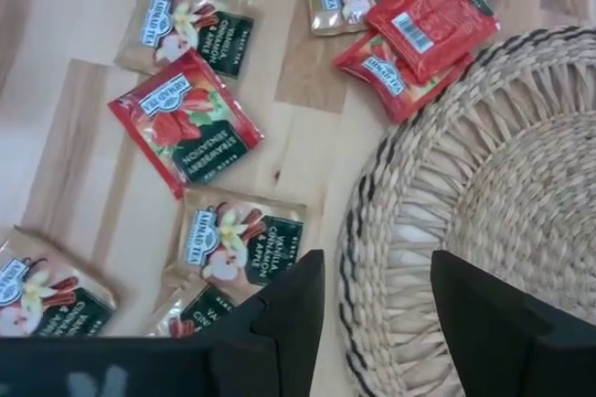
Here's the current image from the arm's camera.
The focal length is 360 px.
Question: Suppose the red tea sachet seen at (190, 127) and a cup placed at the exact middle of the image trade positions. Which way does the cup travel, left or right?
Answer: Left.

Question: If the beige sachet seen at (52, 301) were moved halfway toward the red tea sachet seen at (190, 127), would it then be right of the red tea sachet seen at (190, 127) in the camera's view?
Answer: No.

Question: In an upside-down mirrored copy of this picture, flipped only top to bottom, which half holds the beige sachet seen at (52, 301): right or left?
Answer: Left.

